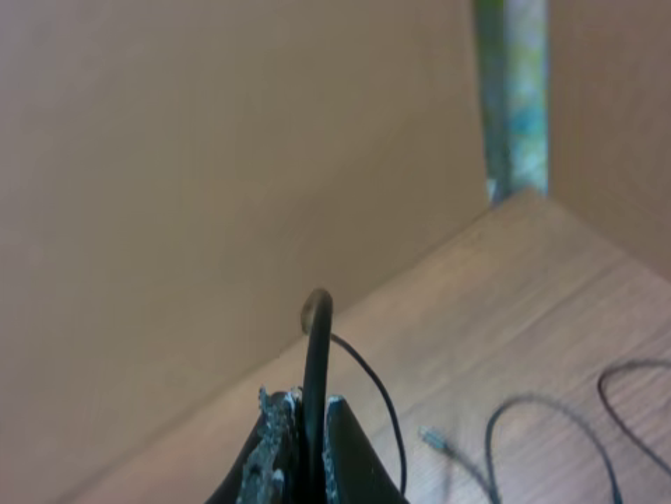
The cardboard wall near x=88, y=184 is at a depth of 0.38 metres.
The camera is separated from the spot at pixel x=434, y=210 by 0.60 metres.
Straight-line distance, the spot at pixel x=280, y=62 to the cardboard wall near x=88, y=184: 0.19 metres.
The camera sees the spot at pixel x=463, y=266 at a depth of 0.63 metres.
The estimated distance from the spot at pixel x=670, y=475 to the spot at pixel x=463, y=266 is 0.31 metres.
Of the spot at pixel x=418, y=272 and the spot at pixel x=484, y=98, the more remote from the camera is the spot at pixel x=418, y=272.
